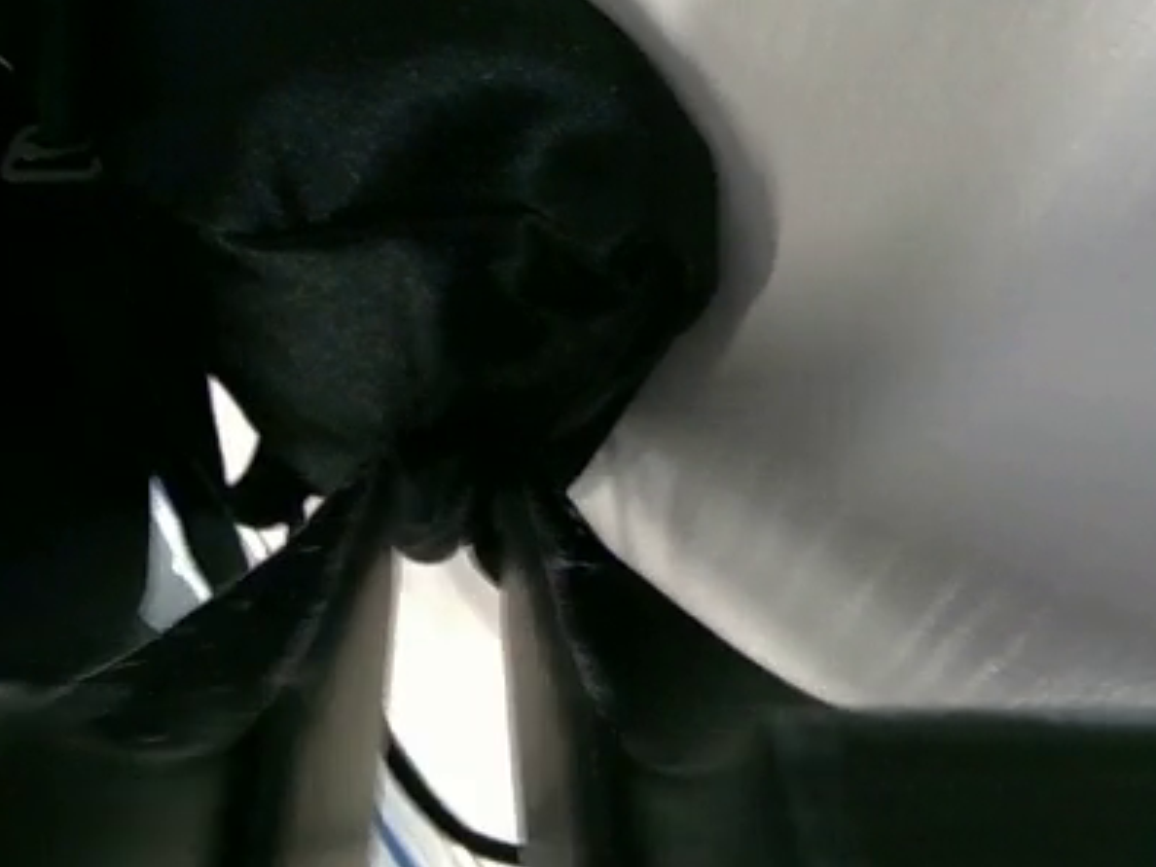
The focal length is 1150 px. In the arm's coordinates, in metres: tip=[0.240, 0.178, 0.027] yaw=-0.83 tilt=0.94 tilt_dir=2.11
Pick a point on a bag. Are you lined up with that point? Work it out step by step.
Bag: at (109, 80)
Spot straight below the gripper: (447, 477)
Gap right in the picture ~ -0.058 m
Gap up in the picture ~ 0.036 m
Picture right, in the arm's axes = (cos(yaw), sin(yaw)) = (cos(-0.83), sin(-0.83)) = (0.675, -0.738)
Picture up, in the arm's axes = (-sin(yaw), cos(yaw)) = (0.738, 0.675)
Move = gap right * picture right + gap up * picture up = -0.058 * (0.675, -0.738) + 0.036 * (0.738, 0.675) = (-0.013, 0.067) m
Goal = tip + move = (0.240, 0.178) + (-0.013, 0.067) = (0.227, 0.245) m
Distance to move = sqrt((-0.013)**2 + 0.067**2) = 0.068 m
Lined up (within 0.02 m)? 0.068 >= 0.02, so no
